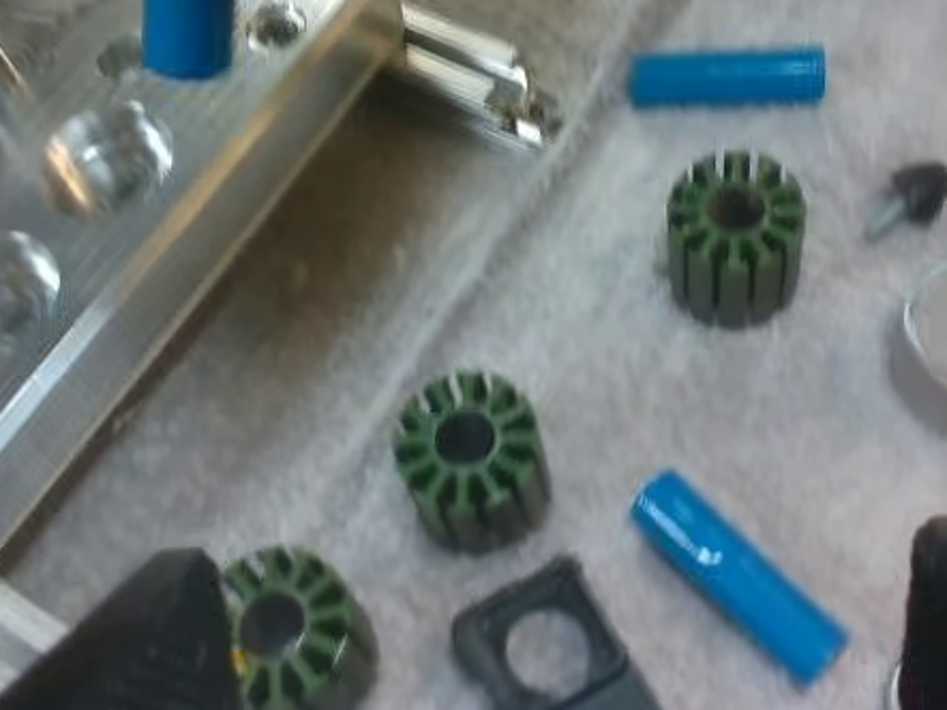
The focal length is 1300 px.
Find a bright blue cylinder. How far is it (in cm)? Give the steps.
Pixel: (710, 76)
Endpoints: (630, 82), (825, 74)
Size in pixels = √((825 - 630)² + (82 - 74)²) = 195 px
Actual size ≈ 6.4 cm
Depth = focal length × actual size / size in pixels = 1300 × 6.4 / 195 = 42.7 cm
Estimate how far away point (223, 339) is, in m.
0.42
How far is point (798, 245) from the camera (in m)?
0.38
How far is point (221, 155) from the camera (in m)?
0.39
